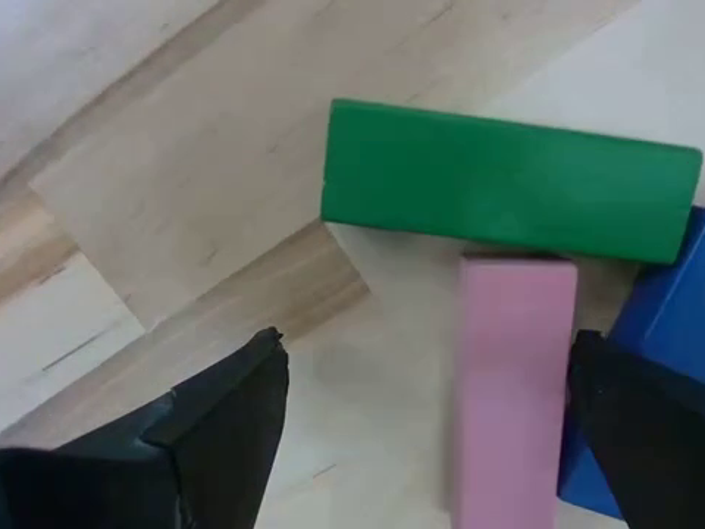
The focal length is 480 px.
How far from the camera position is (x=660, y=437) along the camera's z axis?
7.1 cm

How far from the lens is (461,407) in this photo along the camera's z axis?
109 millimetres

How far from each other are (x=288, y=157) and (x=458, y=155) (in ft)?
0.13

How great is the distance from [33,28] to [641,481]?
149mm

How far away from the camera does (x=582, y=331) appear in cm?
10.2

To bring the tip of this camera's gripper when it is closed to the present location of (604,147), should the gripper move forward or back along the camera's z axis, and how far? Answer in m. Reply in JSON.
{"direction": "back", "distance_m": 0.018}

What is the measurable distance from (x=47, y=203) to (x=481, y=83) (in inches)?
4.06

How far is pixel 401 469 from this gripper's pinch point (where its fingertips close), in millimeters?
39

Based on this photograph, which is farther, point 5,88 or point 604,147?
point 5,88

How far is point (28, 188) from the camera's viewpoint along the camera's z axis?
11.5cm

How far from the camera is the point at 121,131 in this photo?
11.1cm

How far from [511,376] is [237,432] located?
0.06m

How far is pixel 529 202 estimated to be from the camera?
3.67 inches

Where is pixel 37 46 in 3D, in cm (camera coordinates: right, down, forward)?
(-6.8, -4.7, 10.8)

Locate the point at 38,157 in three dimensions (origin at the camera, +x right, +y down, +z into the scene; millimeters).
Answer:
(-71, -24, 113)

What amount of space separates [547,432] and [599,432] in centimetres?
1.9

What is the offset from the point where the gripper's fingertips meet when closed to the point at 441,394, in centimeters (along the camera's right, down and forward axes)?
(0.4, 1.3, 1.1)

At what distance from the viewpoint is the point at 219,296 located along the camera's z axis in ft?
0.39

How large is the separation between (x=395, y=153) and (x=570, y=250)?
0.04m

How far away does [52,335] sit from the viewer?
4.87 inches

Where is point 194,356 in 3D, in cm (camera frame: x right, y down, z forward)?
(-3.9, 2.3, 12.2)

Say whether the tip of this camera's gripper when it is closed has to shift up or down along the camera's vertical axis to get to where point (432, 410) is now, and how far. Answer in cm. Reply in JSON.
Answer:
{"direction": "down", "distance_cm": 1.8}

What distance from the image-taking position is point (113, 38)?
0.348 feet
